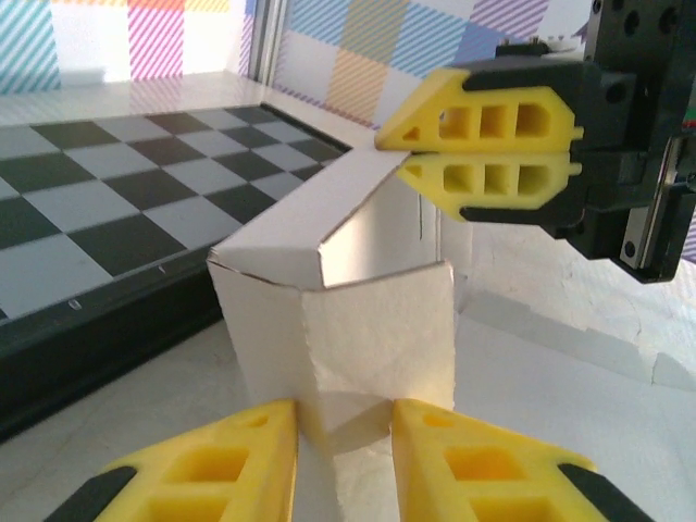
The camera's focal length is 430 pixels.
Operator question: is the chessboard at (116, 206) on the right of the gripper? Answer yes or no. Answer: No.
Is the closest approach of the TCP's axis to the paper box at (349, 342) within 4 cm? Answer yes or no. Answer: Yes.
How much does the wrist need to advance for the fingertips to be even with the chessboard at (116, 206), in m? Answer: 0.149
